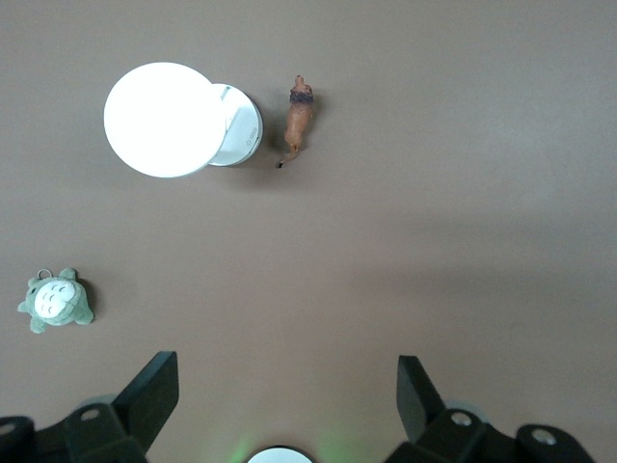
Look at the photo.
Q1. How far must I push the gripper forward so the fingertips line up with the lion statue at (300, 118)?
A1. 0.379 m

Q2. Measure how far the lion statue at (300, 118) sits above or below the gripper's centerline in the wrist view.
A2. up 0.195 m

